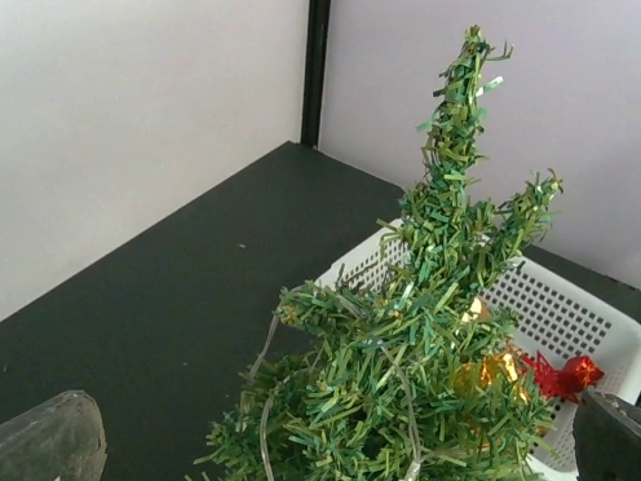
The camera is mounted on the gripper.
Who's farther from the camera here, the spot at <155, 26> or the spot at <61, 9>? the spot at <155, 26>
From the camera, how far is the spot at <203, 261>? approx. 0.770m
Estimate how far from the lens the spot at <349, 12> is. approx. 0.908m
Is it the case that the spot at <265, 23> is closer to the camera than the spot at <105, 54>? no
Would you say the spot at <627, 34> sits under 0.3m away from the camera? no
